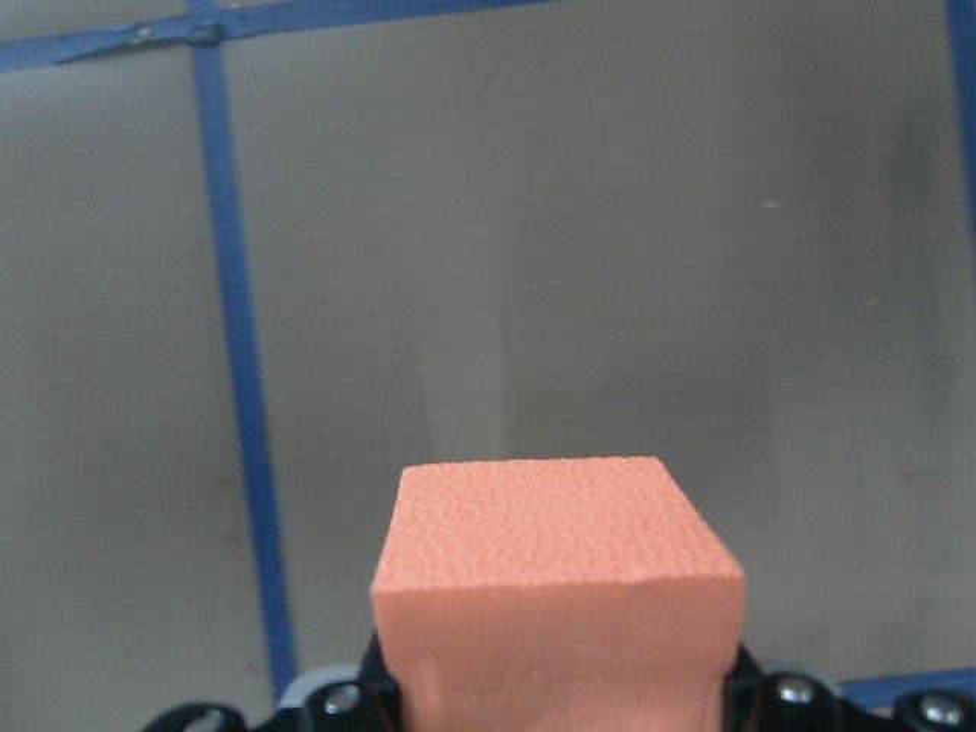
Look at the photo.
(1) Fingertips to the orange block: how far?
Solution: 42 millimetres
